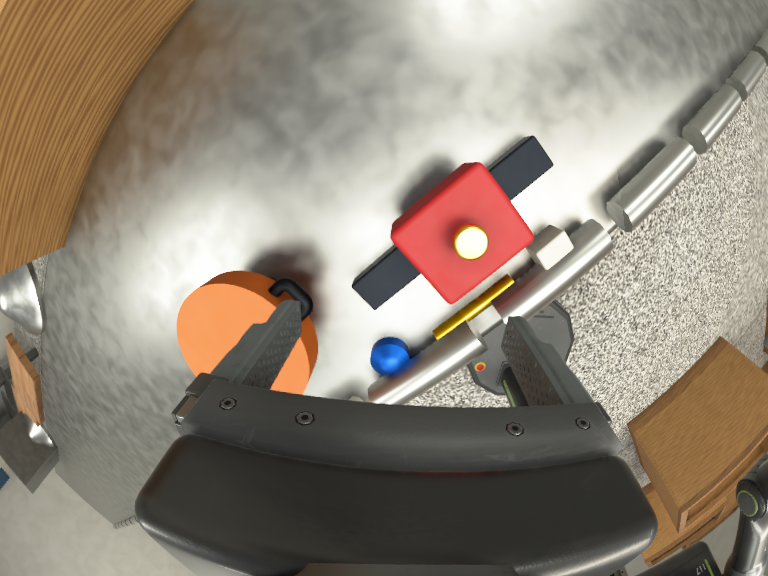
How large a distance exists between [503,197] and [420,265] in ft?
0.415

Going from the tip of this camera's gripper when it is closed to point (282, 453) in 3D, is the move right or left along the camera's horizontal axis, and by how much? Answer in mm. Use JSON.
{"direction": "left", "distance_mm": 32}

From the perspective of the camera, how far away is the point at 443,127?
0.411m

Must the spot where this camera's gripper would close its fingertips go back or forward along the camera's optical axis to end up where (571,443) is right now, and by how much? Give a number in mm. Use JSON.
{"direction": "back", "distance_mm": 104}

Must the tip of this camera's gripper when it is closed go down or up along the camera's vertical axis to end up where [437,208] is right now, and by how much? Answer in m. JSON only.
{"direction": "up", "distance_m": 0.109}

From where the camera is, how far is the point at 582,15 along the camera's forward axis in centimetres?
30.3

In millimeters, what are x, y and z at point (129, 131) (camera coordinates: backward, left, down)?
(-415, 510, -313)

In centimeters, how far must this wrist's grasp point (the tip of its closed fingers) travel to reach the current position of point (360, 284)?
31.2

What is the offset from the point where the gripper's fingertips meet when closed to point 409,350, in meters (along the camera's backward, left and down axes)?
(-0.392, -0.036, 0.094)

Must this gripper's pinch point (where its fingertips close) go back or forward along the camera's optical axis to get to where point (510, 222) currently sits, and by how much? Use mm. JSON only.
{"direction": "forward", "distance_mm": 173}

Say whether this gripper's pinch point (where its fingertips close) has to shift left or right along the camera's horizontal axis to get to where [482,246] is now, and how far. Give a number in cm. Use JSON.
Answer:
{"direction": "right", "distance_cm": 9.5}

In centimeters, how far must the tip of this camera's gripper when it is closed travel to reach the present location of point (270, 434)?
10.9

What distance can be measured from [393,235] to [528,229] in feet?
0.534

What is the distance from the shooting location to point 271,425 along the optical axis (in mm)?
63

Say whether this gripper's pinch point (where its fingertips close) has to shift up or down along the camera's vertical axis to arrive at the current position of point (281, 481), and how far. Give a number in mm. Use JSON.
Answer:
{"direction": "down", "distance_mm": 17}

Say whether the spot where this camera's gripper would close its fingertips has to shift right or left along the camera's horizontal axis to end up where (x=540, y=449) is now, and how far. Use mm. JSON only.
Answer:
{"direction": "right", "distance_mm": 25}

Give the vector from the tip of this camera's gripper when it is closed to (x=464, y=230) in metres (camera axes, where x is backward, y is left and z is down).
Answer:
(-0.151, -0.074, -0.080)

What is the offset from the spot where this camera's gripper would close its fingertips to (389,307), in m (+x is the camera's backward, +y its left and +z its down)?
(-0.361, 0.001, 0.013)

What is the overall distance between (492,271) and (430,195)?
0.390 ft

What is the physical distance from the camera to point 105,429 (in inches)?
32.00
